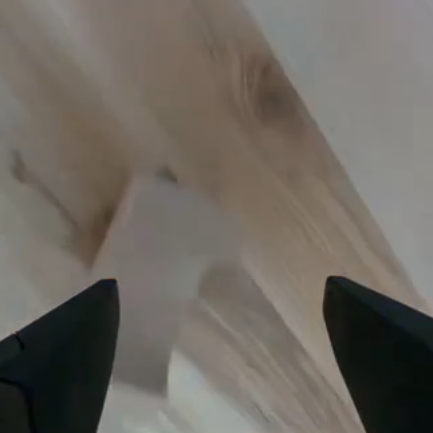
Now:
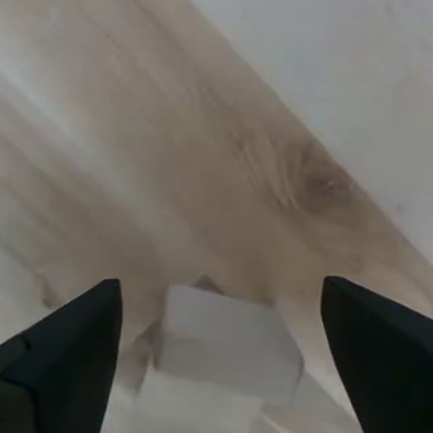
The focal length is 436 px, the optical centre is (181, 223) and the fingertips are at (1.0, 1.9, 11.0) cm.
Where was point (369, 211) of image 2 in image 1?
[308, 127]
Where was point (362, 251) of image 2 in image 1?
[298, 162]
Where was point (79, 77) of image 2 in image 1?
out of view
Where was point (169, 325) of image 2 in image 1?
[125, 220]
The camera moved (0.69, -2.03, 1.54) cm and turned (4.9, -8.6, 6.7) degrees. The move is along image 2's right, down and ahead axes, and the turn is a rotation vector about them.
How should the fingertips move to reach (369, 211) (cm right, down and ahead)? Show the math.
Same point in image 1: (308, 127)
Lens distortion: small
With the camera's turn undone = (308, 127) rotated by (-4.9, 8.6, -6.7) degrees = (369, 143)
Disparity in y = 143 - 211 = -68 px
Pixels from centre = 143 - 223 = -80 px
Depth = (focal length × move down - pixels from centre × move ahead) / disparity = (436 × (-2.03) - (-80) × 1.54) / (-68) = (-885.08 - (-123.2)) / (-68) = -761.88 / (-68) = 11.2 cm
Right of the camera = (x - centre x) × depth / focal length = (369 - 181) × 11.2 / 436 = 4.8 cm
Down from the camera = (y - centre y) × depth / focal length = (211 - 223) × 11.2 / 436 = -0.3 cm
Offset = (right, down, depth) - fingertips = (4.8, -0.3, 11.2) - (1.0, 1.9, 11.0) = (3.8, -2.2, 0.2) cm
Is that point where the fingertips would close? no
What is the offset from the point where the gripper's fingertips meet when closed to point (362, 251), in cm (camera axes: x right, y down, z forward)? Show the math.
Same point in image 1: (298, 162)
Lens distortion: small
With the camera's turn undone = (298, 162) rotated by (-4.9, 8.6, -6.7) degrees = (364, 180)
Disparity in y = 180 - 251 = -71 px
Pixels from centre = 180 - 223 = -43 px
Depth = (focal length × move down - pixels from centre × move ahead) / disparity = (436 × (-2.03) - (-43) × 1.54) / (-71) = (-885.08 - (-66.22)) / (-71) = -818.86 / (-71) = 11.5 cm
Right of the camera = (x - centre x) × depth / focal length = (362 - 181) × 11.5 / 436 = 4.8 cm
Down from the camera = (y - centre y) × depth / focal length = (251 - 223) × 11.5 / 436 = 0.7 cm
Offset = (right, down, depth) - fingertips = (4.8, 0.7, 11.5) - (1.0, 1.9, 11.0) = (3.8, -1.2, 0.5) cm
Is that point where the fingertips would close? maybe
